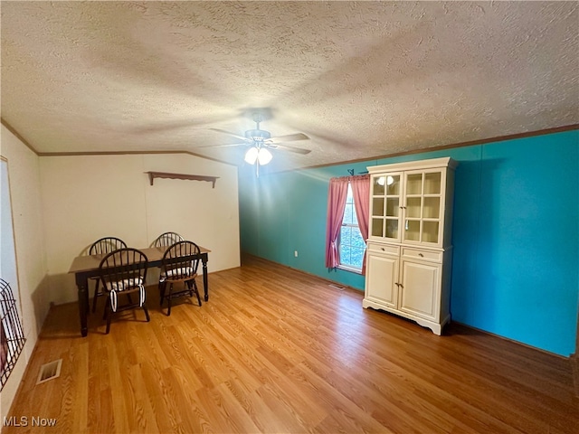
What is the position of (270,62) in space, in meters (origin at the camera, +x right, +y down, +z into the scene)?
(-0.12, -0.98, 1.49)

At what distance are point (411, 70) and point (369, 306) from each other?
2.79m

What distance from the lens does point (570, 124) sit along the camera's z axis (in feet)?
6.82

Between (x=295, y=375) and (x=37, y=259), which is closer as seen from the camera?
(x=295, y=375)

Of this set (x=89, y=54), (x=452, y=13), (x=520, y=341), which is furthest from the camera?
(x=520, y=341)

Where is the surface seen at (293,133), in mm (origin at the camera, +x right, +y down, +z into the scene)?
(52, -1065, 2992)

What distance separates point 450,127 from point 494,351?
227 centimetres

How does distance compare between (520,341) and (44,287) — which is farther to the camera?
(44,287)

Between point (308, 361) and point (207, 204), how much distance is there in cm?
356

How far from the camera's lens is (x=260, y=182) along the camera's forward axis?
5875mm

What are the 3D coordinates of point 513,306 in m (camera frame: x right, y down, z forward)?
(2.33, 0.94, 2.45)

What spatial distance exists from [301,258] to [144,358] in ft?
10.5

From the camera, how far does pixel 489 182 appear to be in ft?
8.39

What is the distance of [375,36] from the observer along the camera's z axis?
123 cm

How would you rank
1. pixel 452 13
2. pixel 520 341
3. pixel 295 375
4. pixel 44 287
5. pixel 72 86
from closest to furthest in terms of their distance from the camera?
1. pixel 452 13
2. pixel 72 86
3. pixel 295 375
4. pixel 520 341
5. pixel 44 287

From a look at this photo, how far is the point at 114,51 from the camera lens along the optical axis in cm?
130

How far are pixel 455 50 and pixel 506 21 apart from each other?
0.23 metres

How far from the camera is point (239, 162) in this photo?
5070 mm

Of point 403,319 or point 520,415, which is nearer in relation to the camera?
point 520,415

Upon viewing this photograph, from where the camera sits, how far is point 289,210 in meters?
5.12

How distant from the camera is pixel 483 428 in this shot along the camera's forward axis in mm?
1541

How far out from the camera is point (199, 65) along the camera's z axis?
1490mm

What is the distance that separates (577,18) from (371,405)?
2.46 metres
